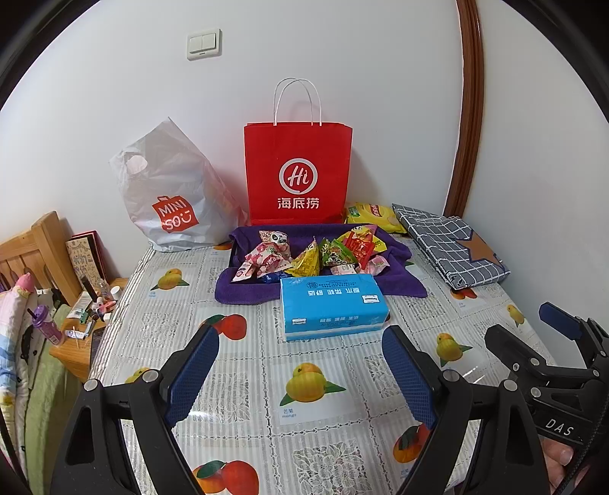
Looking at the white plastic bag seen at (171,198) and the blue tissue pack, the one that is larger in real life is the white plastic bag.
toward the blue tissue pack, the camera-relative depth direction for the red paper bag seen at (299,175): closer
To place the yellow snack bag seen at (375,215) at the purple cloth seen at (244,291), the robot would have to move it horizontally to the left in the image.
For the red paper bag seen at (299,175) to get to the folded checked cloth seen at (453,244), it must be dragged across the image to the right.
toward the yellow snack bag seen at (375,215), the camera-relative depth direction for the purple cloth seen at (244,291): farther
